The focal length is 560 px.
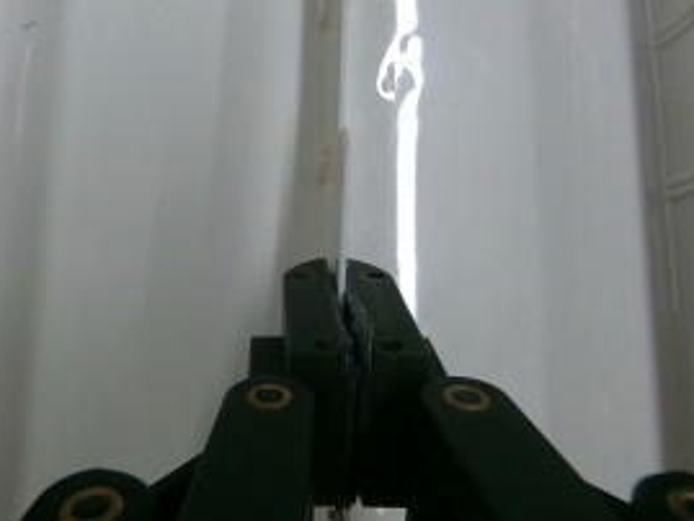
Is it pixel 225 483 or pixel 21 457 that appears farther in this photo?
pixel 21 457

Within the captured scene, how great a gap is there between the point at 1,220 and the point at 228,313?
8.0 cm

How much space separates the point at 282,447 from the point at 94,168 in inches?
5.83

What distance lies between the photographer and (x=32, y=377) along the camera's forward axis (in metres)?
0.164

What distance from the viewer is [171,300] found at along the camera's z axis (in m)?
0.177

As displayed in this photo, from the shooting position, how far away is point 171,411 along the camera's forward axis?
0.171m

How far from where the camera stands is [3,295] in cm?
16.6

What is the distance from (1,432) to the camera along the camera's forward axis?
6.28 inches

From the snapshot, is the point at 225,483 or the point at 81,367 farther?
the point at 81,367

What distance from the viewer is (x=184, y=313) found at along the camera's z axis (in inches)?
6.99

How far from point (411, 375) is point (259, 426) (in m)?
0.026

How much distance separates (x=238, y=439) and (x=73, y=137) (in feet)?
0.499

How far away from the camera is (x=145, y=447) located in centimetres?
16.7

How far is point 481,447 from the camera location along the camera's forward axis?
6.7 centimetres

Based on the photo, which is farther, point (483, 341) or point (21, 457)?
point (483, 341)

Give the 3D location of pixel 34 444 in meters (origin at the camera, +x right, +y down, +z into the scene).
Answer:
(-0.096, 0.057, 0.161)

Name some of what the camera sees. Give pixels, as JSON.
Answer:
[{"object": "thin raised rib", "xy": [331, 153]}]

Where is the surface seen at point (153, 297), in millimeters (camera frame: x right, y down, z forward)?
(-63, 12, 177)
